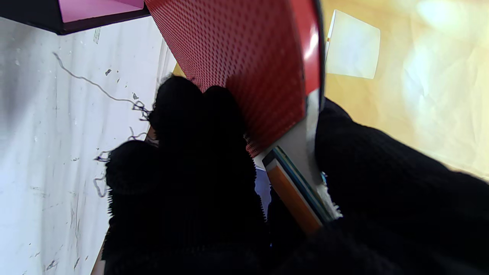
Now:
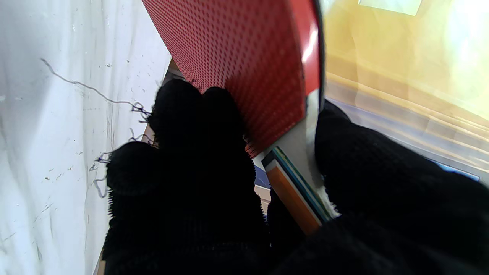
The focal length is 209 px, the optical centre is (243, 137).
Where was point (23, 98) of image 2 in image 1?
out of view
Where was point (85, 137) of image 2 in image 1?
[43, 236]
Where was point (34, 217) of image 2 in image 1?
out of view
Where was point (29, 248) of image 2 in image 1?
out of view
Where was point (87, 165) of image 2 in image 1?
[44, 265]
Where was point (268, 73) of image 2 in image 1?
on the gripper
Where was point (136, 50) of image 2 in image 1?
[107, 136]
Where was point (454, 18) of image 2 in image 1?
[407, 78]
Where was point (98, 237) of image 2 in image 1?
out of view
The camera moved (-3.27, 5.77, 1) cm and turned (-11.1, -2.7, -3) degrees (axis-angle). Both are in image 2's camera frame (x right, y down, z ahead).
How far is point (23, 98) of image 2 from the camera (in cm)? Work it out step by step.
Match in image 1: out of view, so can't triangulate
Depth ≈ 18.0 cm
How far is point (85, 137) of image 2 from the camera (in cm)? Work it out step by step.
Match in image 1: (43, 236)
Lens distortion: small
Corrected for the turn = (43, 236) rotated by (11.1, 2.7, 3) degrees = (69, 178)
Parallax in y = 178 - 137 = 41 px
Pixels from centre = 178 - 137 = 41 px
Depth = (focal length * move down - pixels from centre * move ahead) / parallax = (209 * 5.77 - 41 * 1) / 41 = (1205.93 - 41) / 41 = 1164.93 / 41 = 28.4 cm
